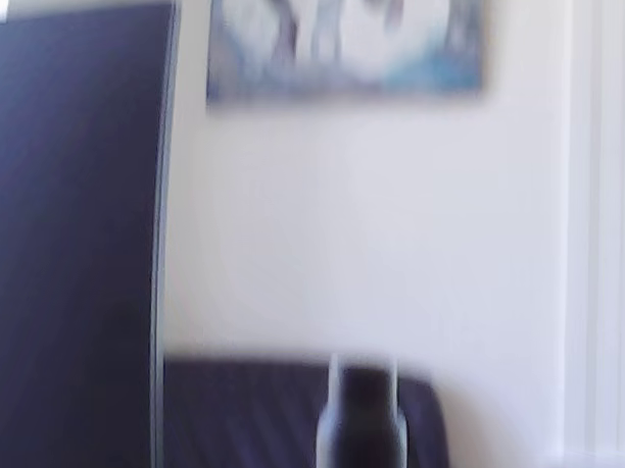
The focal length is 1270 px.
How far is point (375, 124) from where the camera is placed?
2030mm

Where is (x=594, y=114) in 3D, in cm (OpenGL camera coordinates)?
(43.3, 18.9, -192.0)

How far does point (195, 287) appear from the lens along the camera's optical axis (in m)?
2.084

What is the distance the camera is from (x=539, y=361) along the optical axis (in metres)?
1.898

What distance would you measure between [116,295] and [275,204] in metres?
1.052

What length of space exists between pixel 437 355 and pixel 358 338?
0.130 metres

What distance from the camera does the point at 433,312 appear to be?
1.958 metres

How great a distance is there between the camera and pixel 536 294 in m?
1.913

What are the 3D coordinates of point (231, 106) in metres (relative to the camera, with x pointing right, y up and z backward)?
(-0.142, 0.217, -2.110)

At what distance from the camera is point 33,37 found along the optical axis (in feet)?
3.502

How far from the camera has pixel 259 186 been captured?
81.72 inches

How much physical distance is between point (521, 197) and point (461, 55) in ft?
0.835

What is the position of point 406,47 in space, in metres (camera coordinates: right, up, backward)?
(0.147, 0.305, -2.025)

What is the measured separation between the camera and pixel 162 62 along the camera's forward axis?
1036 millimetres

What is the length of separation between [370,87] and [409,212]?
0.719ft

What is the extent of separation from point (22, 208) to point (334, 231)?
1.020m

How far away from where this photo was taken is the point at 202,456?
1.770 m
